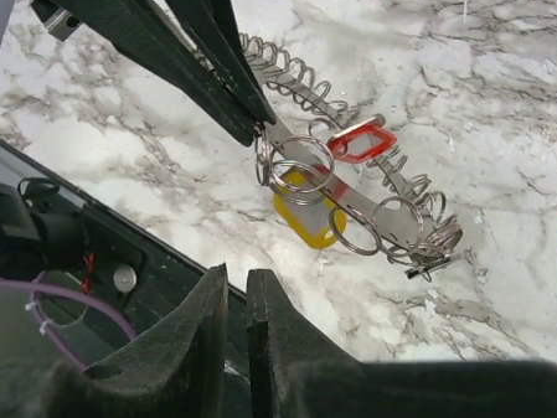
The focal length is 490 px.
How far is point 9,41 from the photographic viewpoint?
0.617m

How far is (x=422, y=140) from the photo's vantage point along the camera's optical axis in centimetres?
40.1

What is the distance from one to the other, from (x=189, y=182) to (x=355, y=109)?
18.1 centimetres

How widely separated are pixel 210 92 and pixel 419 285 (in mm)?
291

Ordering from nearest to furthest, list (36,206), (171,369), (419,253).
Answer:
1. (171,369)
2. (419,253)
3. (36,206)

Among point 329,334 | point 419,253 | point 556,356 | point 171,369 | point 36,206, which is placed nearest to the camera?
point 171,369

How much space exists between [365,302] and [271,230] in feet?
0.351

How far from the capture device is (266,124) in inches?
6.88

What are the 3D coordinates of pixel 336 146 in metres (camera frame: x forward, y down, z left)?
(0.182, -0.023, -0.021)

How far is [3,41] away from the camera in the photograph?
623mm

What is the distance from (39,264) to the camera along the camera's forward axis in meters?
0.467

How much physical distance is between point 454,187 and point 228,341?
249 mm

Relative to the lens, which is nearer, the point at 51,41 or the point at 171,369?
the point at 171,369

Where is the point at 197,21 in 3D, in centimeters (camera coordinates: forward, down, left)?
(15.1, -5.8, 2.5)

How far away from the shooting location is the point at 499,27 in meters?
0.381

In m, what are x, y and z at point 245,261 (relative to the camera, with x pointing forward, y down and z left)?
(0.464, 0.050, 0.032)

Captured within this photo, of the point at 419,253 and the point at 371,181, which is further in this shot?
the point at 371,181

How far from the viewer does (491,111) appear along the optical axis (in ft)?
1.249

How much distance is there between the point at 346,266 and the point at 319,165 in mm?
259

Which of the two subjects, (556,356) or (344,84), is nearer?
(556,356)

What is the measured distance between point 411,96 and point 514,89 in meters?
0.076

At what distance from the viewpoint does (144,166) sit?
1.700 ft

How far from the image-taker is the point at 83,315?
0.544 m
